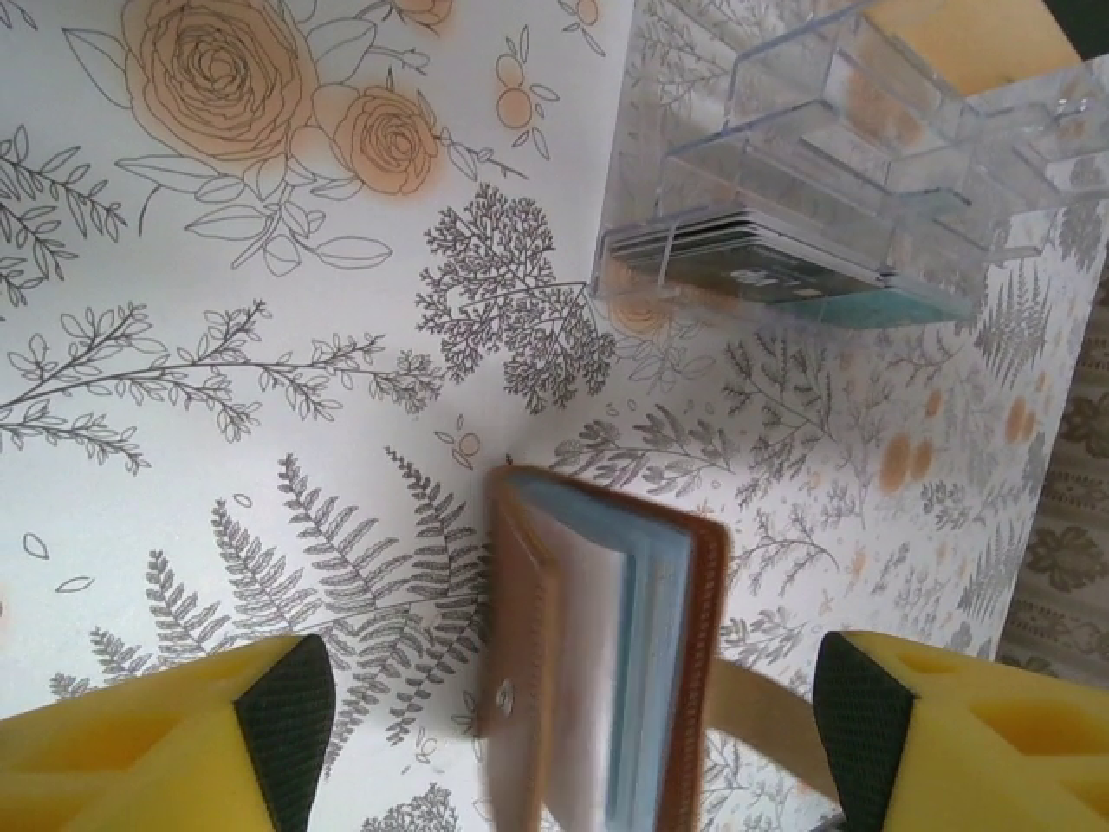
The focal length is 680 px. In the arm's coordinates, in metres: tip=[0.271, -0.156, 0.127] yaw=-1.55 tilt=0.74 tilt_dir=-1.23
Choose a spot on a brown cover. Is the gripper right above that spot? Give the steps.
Brown cover: at (529, 605)
Going straight down, the gripper lands at: (288, 476)
Offset right in the image ~ 0.050 m
Offset up in the image ~ -0.040 m
Image right, in the arm's axes = (cos(yaw), sin(yaw)) = (cos(-1.55), sin(-1.55)) = (0.021, -1.000)
Image up, in the arm's axes = (-sin(yaw), cos(yaw)) = (1.000, 0.021)
Move = offset right * image right + offset up * image up = 0.050 * (0.021, -1.000) + (-0.040) * (1.000, 0.021) = (-0.039, -0.051) m
Goal = tip + move = (0.271, -0.156) + (-0.039, -0.051) = (0.232, -0.207) m
Distance to move = sqrt((-0.039)**2 + (-0.051)**2) = 0.064 m
Lined up (within 0.02 m)? 0.064 >= 0.02, so no
